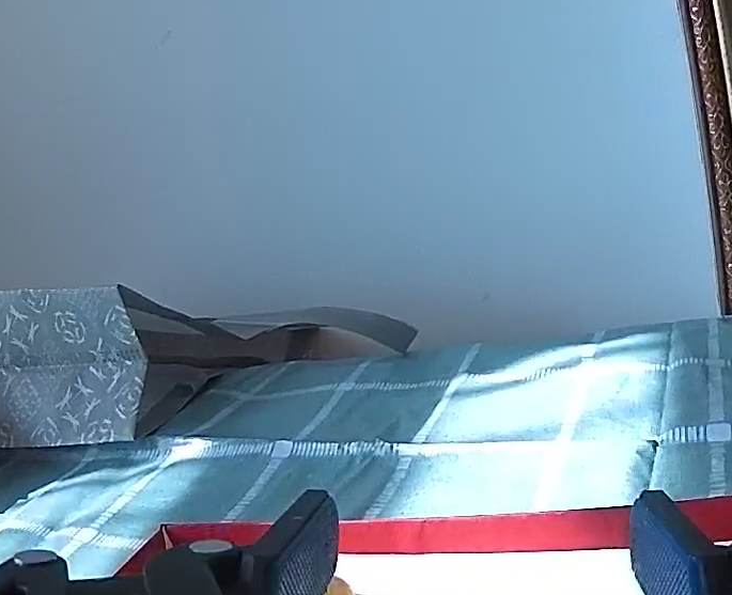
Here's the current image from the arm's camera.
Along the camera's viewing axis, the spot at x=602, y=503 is 36.7 cm out.
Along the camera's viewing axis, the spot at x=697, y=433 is 40.2 cm out.
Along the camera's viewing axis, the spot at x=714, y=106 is 56.2 cm out.
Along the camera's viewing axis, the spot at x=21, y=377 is 61.2 cm out.
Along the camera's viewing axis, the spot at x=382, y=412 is 54.5 cm out.
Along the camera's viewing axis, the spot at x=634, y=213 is 68.1 cm out.
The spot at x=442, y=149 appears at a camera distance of 73.9 cm.
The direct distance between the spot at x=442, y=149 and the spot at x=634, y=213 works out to 18.7 cm.
